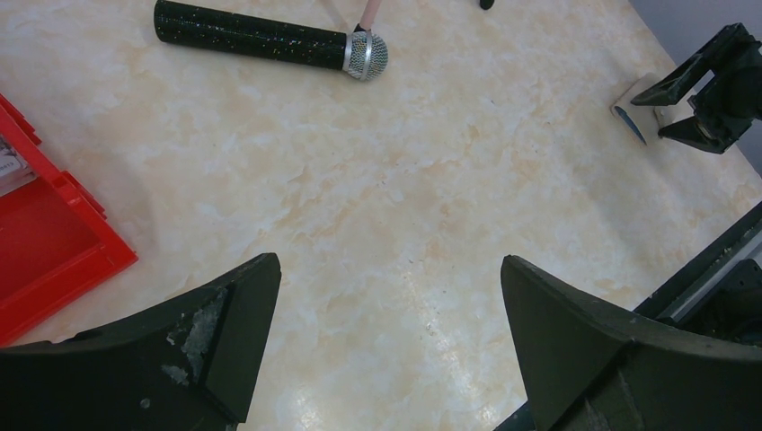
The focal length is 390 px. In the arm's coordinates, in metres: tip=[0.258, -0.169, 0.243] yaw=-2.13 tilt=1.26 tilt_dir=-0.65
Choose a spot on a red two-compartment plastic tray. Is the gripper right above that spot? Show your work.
Red two-compartment plastic tray: at (75, 265)
Going straight down, the gripper lands at: (322, 325)
Offset right in the image ~ -0.185 m
Offset up in the image ~ 0.030 m
Image right, in the arm's axes = (cos(yaw), sin(yaw)) = (cos(-2.13), sin(-2.13)) = (-0.531, -0.848)
Image up, in the arm's axes = (-sin(yaw), cos(yaw)) = (0.848, -0.531)
Move = offset right * image right + offset up * image up = -0.185 * (-0.531, -0.848) + 0.030 * (0.848, -0.531) = (0.124, 0.141) m
New position = tip + move = (0.258, -0.169) + (0.124, 0.141) = (0.382, -0.028) m
Length of the move = sqrt(0.124**2 + 0.141**2) = 0.188 m
Lined up (within 0.02 m)? 0.188 >= 0.02, so no
